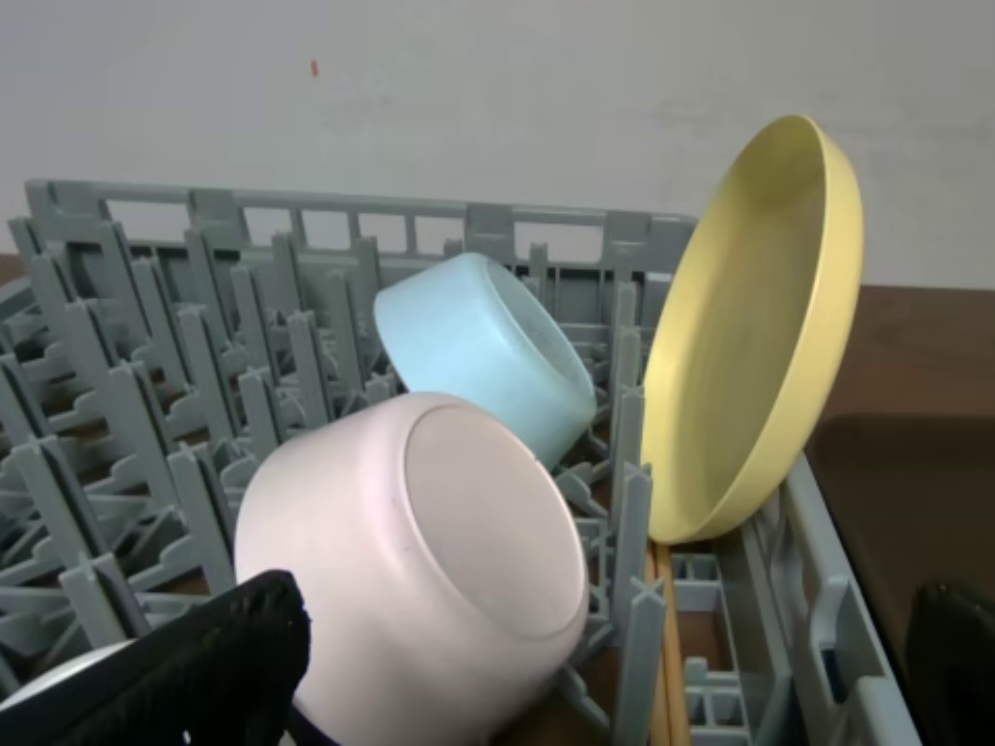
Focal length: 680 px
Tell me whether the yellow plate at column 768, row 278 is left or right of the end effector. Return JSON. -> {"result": "right"}
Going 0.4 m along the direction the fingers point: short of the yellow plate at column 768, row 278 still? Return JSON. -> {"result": false}
